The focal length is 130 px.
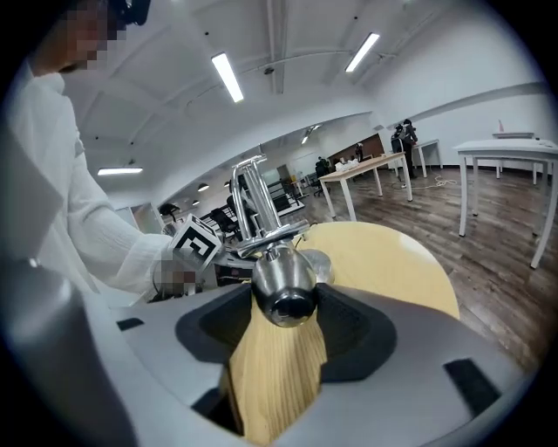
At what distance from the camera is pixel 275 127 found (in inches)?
127.61

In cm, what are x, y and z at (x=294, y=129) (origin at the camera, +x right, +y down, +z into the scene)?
(39.1, -253.7, 326.9)

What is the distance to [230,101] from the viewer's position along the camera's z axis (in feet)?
9.068

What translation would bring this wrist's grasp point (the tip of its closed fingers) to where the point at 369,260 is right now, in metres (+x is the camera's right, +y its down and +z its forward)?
(0.184, 0.027, 0.121)

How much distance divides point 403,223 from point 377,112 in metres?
4.119

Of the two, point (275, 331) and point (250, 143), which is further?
point (250, 143)

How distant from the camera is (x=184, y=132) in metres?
3.028

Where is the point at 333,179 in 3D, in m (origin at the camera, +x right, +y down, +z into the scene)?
(0.682, -0.523, 1.585)

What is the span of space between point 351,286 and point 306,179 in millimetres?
5908

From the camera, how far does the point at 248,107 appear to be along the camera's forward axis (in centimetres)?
301.3

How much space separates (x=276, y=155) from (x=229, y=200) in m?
5.227

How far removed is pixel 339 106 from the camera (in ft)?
9.977

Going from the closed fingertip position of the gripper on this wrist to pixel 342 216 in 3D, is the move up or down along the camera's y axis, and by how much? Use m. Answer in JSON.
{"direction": "up", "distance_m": 0.125}

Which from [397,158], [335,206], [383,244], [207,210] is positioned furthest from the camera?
[207,210]

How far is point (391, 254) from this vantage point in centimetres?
20.9

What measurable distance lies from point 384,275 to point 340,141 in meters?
7.043

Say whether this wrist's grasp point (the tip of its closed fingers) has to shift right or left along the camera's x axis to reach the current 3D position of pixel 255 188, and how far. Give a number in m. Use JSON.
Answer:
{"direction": "left", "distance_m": 0.035}

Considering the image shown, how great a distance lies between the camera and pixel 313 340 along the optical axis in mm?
139

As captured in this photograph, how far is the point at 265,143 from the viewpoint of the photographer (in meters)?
3.480

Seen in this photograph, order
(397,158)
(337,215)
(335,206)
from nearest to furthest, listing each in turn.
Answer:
(397,158) < (337,215) < (335,206)

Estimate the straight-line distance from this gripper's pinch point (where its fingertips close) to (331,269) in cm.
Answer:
16.5

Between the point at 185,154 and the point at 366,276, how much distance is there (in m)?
4.821

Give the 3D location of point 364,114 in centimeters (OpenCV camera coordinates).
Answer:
(296.0, -372.7, 345.4)

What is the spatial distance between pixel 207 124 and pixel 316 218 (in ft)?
12.997

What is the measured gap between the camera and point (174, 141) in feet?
10.121

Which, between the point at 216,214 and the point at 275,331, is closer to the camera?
the point at 275,331
